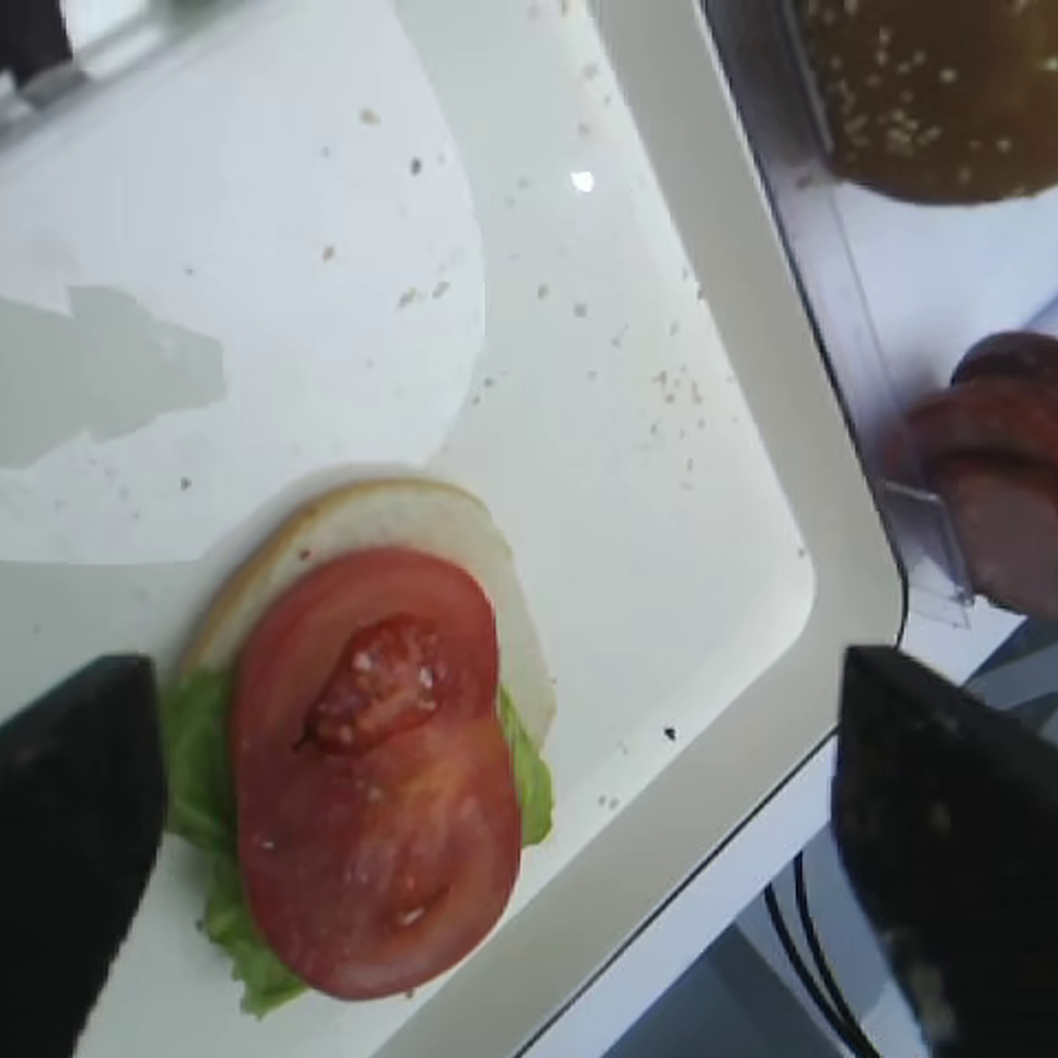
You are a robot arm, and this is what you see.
Suppose a sheet of paper hides the photo's right half. Would most of the lettuce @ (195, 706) be hidden? Answer: no
Would a gripper starting at the right edge of the image have more or less risk of hitting the tray @ (294, 254) than one at the left edge? Answer: less
